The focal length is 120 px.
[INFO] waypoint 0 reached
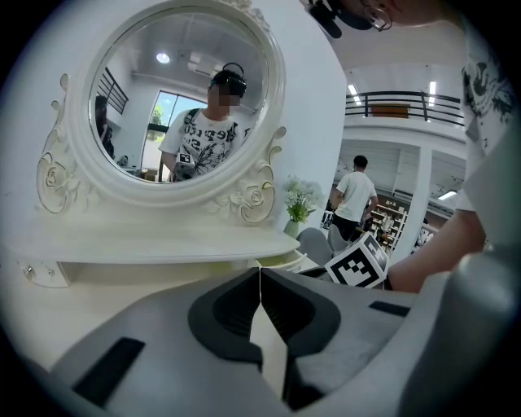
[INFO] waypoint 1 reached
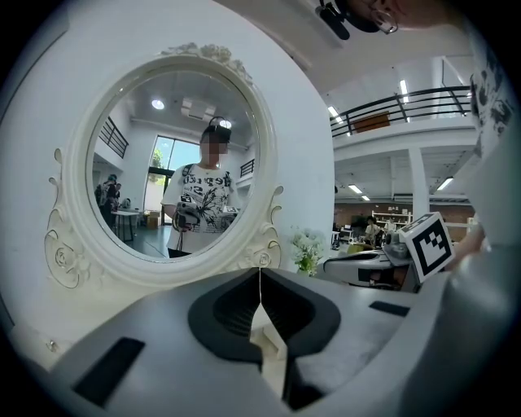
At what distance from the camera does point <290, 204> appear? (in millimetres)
464 millimeters
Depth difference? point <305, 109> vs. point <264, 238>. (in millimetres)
209 millimeters
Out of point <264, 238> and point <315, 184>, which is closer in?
point <264, 238>
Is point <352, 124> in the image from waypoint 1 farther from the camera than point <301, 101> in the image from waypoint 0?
yes
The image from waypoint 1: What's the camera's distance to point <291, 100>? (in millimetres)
483 millimeters
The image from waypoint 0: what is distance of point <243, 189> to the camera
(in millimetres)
328 millimeters
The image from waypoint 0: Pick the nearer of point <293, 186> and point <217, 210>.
point <217, 210>
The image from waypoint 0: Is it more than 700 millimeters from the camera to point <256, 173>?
no
